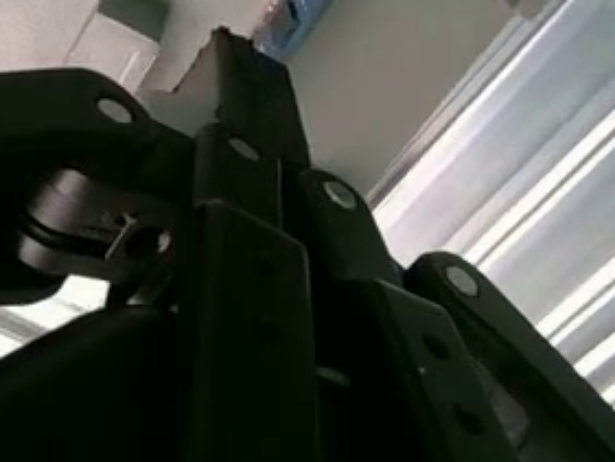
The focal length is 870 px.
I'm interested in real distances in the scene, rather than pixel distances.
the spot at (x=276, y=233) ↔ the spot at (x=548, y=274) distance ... 0.186 metres
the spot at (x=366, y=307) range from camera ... 0.106 metres
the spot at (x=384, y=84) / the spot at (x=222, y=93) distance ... 0.090 metres
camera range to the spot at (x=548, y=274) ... 0.275 metres
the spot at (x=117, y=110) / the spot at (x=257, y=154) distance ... 0.023 metres
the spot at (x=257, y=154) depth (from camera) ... 0.128 metres
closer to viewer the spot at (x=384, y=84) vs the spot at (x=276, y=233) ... the spot at (x=276, y=233)
